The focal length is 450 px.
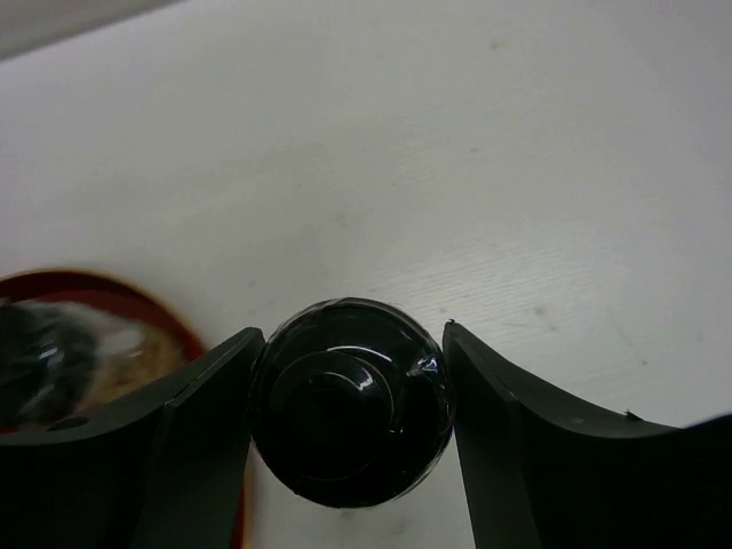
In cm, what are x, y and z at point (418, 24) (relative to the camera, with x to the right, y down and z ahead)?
(3.8, -19.5, 34.2)

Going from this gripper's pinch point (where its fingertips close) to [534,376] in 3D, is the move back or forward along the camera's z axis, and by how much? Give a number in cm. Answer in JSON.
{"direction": "back", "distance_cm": 5.2}

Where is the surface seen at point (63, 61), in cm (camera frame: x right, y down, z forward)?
(-25.7, -18.4, 37.5)

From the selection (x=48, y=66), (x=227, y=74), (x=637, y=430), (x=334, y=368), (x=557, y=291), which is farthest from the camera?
(x=48, y=66)

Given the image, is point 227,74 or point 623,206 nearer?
point 623,206

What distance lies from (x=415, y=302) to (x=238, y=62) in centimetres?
23.7

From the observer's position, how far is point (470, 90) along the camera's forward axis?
0.323 metres

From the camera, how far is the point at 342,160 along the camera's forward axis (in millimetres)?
321

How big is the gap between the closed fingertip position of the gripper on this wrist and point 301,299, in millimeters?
157

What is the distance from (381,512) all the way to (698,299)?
0.759 ft

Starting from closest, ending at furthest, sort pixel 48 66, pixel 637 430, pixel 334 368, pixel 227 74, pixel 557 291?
pixel 637 430 → pixel 334 368 → pixel 557 291 → pixel 227 74 → pixel 48 66

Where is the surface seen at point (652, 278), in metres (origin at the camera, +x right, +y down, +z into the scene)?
(0.177, 0.000, 0.278)

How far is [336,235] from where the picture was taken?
1.012 feet

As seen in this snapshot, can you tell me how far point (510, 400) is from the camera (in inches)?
3.26

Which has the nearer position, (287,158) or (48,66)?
(287,158)

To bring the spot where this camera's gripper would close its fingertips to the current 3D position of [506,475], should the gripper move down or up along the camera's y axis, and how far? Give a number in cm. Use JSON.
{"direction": "down", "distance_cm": 1.7}

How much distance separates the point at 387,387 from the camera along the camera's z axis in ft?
0.347

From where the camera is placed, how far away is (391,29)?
1.129 feet

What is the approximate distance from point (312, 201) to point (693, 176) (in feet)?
0.830

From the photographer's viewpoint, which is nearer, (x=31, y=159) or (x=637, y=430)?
(x=637, y=430)

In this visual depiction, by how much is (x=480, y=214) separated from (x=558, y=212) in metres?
0.050

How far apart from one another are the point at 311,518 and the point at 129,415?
0.226 meters

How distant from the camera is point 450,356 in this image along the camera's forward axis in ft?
0.444

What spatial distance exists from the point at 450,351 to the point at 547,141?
23.0 centimetres

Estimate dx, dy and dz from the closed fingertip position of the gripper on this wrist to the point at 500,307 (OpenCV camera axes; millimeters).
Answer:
(89, -1, 135)

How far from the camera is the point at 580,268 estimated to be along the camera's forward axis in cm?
28.4

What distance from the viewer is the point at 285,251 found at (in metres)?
0.310
